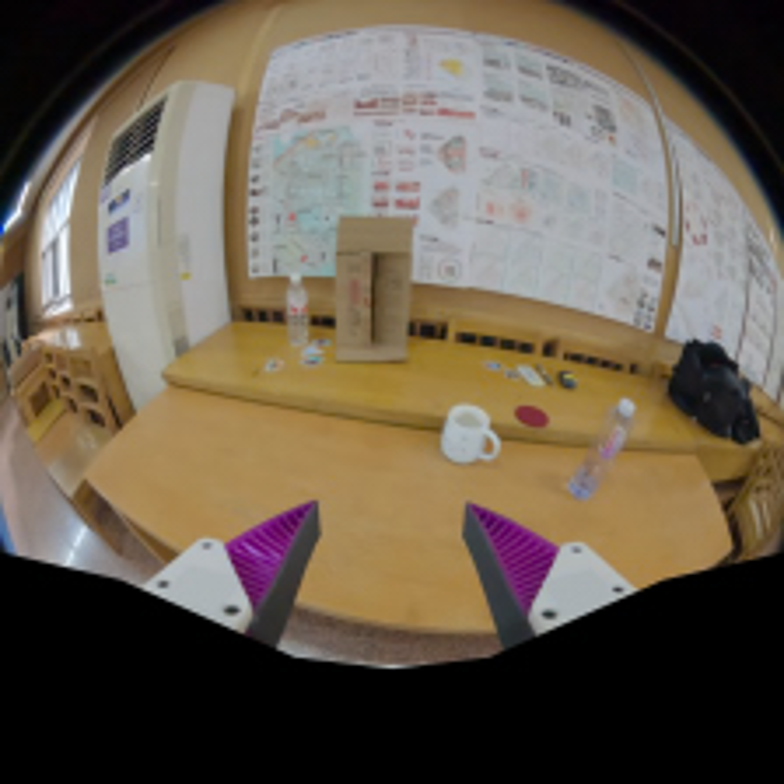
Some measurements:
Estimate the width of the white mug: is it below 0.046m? No.
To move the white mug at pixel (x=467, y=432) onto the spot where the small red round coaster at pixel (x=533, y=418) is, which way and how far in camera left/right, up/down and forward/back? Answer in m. Right 0.202m, up 0.012m and forward 0.122m.
